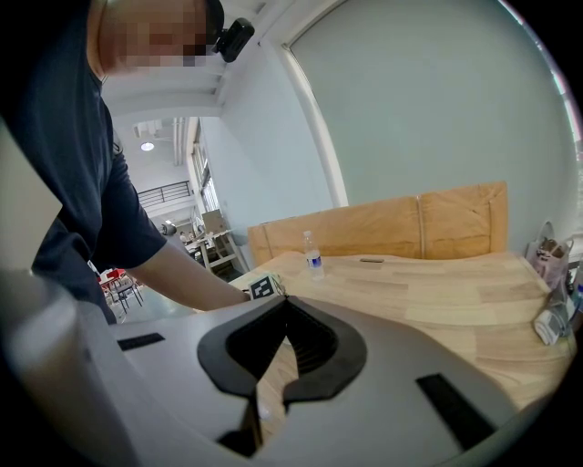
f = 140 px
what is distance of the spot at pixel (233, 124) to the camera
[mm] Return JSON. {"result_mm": 1391}
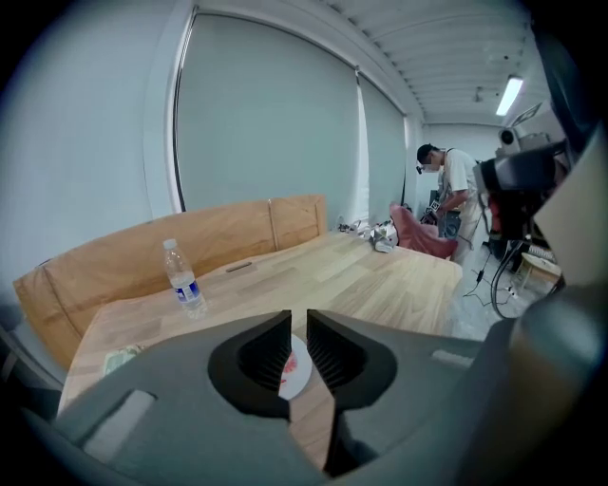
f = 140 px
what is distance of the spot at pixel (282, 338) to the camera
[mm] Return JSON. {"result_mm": 88}
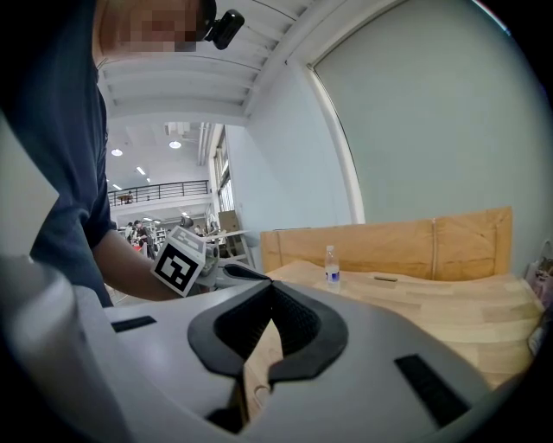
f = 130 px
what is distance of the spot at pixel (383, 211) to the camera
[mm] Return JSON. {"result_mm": 745}
